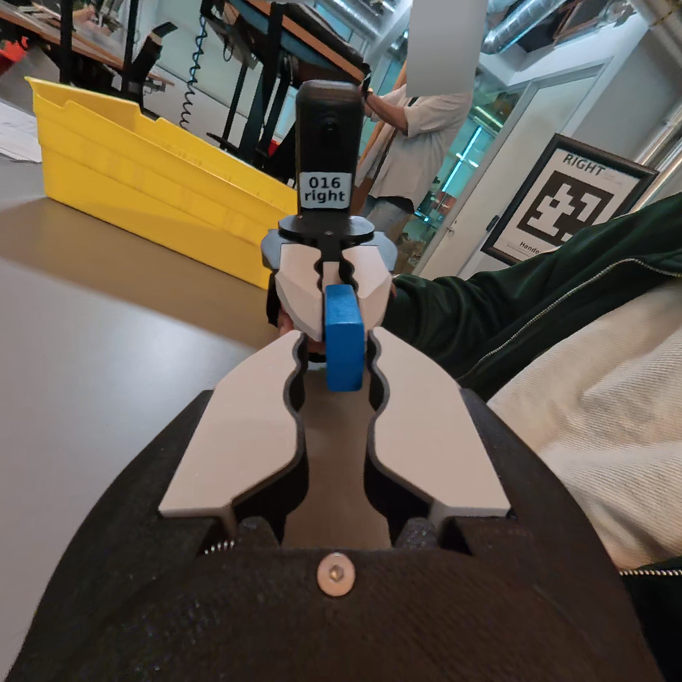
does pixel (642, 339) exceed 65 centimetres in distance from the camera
no

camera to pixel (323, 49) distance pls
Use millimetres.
approx. 1395 millimetres

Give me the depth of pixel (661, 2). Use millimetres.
approx. 1970 millimetres

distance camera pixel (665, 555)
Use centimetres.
approx. 19.0 centimetres

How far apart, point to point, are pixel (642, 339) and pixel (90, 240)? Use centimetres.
approx. 51.2 centimetres

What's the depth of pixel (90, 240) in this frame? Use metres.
approx. 0.320 metres

